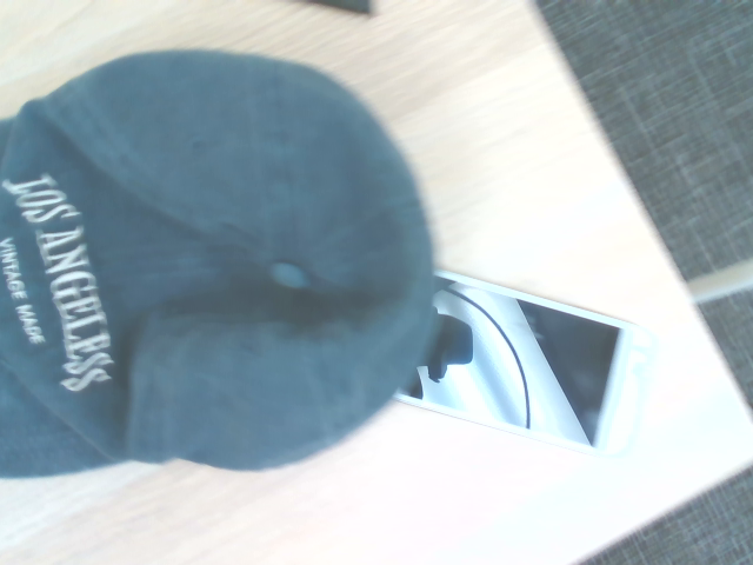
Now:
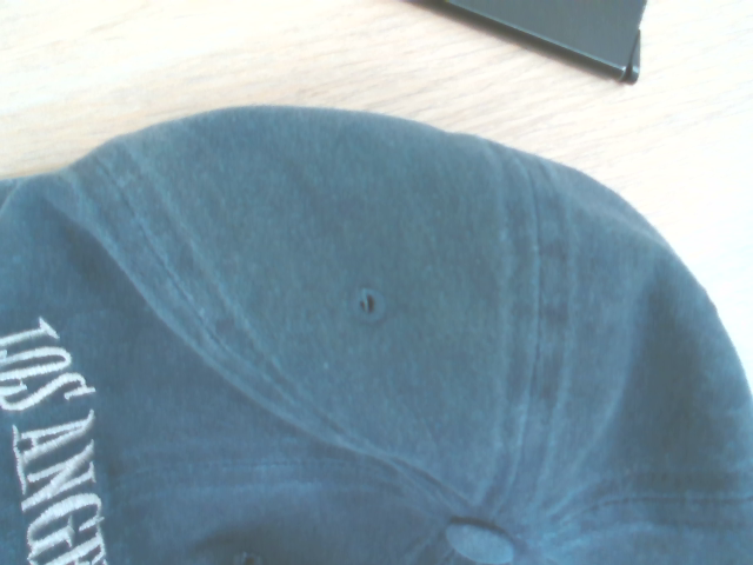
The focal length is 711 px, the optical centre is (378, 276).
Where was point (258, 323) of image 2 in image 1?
[140, 158]
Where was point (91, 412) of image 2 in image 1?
[78, 227]
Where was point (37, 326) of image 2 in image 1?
[41, 178]
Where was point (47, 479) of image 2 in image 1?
[59, 260]
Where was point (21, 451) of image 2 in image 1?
[42, 244]
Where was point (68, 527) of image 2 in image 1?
[75, 287]
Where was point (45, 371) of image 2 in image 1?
[50, 202]
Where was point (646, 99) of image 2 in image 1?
[390, 23]
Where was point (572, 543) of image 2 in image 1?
[327, 262]
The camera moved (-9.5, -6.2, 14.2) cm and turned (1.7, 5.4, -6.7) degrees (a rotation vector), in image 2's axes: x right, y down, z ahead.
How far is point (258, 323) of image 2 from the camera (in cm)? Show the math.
Same point in image 1: (140, 158)
Lens distortion: small
With the camera's turn undone = (140, 158) rotated by (-1.7, -5.4, 6.7) degrees = (79, 144)
Shift in x = 79 − 258 = -179 px
Pixels from centre = 79 − 378 = -299 px
Depth = (focal length × move right − pixels from centre × move ahead) / shift = (711 × (-9.5) − (-299) × 14.2) / (-179) = (-6754.5 − (-4245.8)) / (-179) = -2508.7 / (-179) = 14.0 cm
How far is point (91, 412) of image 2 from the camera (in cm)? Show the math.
Same point in image 1: (78, 227)
Lens distortion: small
With the camera's turn undone = (78, 227) rotated by (-1.7, -5.4, 6.7) degrees = (4, 206)
Shift in y = 206 − 412 = -206 px
Pixels from centre = 206 − 276 = -70 px
Depth = (focal length × move down − pixels from centre × move ahead) / shift = (711 × (-6.2) − (-70) × 14.2) / (-206) = (-4408.2 − (-994)) / (-206) = -3414.2 / (-206) = 16.6 cm
